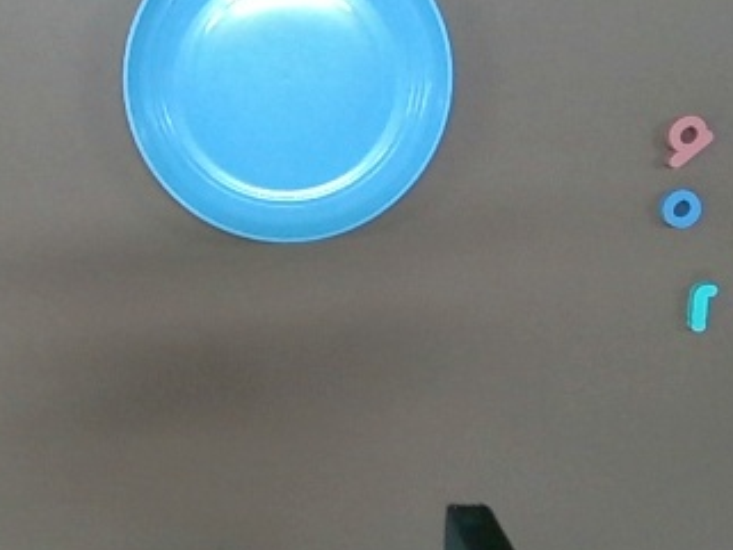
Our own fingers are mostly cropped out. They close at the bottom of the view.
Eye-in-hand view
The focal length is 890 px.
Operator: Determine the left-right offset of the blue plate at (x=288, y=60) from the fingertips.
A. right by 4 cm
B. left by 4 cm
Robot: A.
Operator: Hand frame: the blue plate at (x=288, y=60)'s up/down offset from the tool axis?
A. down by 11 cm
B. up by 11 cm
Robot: B.
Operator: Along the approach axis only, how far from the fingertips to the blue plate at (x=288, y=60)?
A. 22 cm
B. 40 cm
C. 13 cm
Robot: B.
